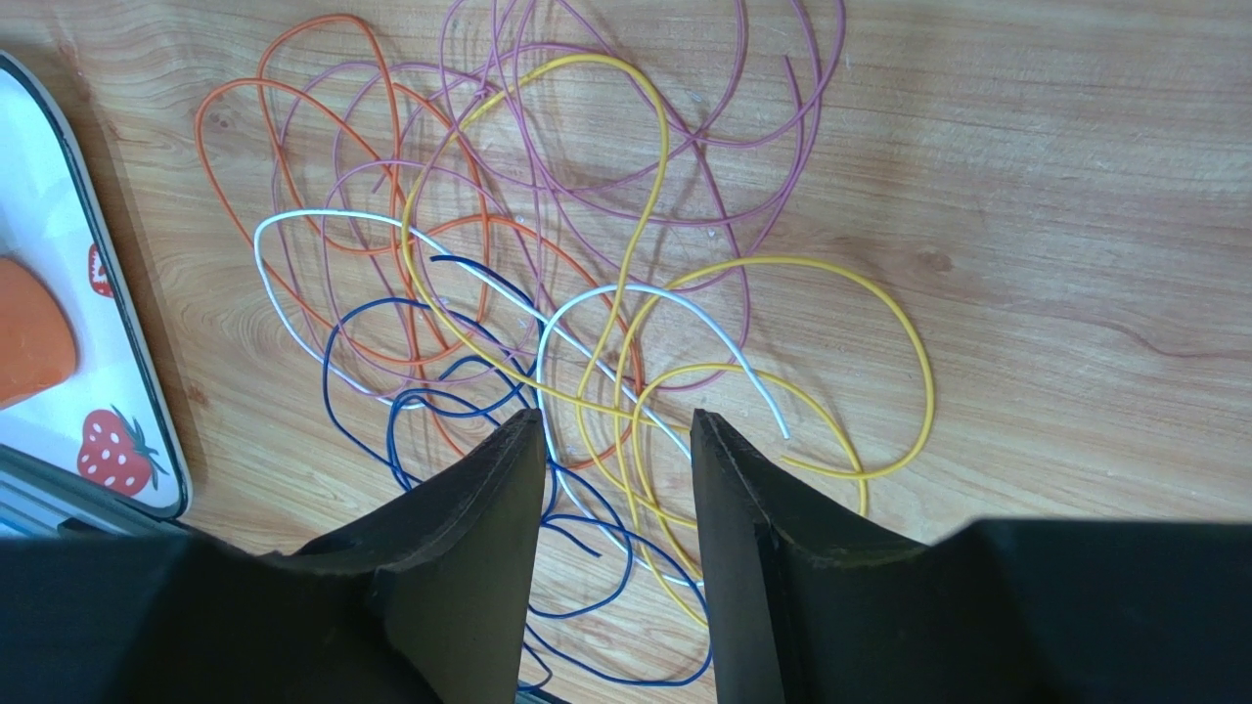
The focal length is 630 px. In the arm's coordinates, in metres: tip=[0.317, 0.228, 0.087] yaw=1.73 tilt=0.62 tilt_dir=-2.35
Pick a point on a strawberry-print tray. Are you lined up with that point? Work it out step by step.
Strawberry-print tray: pixel (93, 426)
Going straight down, the gripper lands at: (702, 324)
Error right in the picture ≈ -0.407 m
Error up in the picture ≈ -0.125 m
Picture right, in the arm's axes = (cos(yaw), sin(yaw)) = (cos(1.73), sin(1.73)) = (-0.159, 0.987)
Picture up, in the arm's axes = (-sin(yaw), cos(yaw)) = (-0.987, -0.159)
Move = error right × picture right + error up × picture up = -0.407 × (-0.159, 0.987) + (-0.125) × (-0.987, -0.159) = (0.188, -0.382) m
Target = tip + move = (0.317, 0.228) + (0.188, -0.382) = (0.505, -0.154) m
Length of the move = √(0.188² + (-0.382)²) = 0.426 m
Lined up (within 0.02 m)? 0.426 ≥ 0.02, so no
